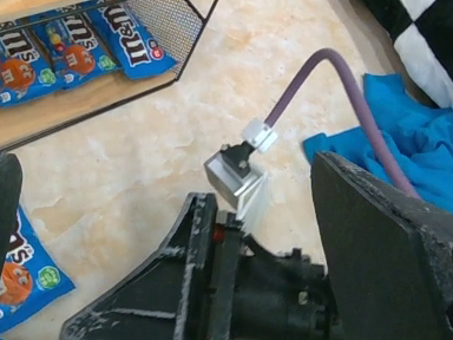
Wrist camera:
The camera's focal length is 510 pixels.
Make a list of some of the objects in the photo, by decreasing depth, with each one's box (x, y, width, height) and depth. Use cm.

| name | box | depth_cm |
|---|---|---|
| blue M&M's bag | [87, 5, 89, 74] | 51.6 |
| blue M&M's bag | [33, 7, 86, 82] | 48.6 |

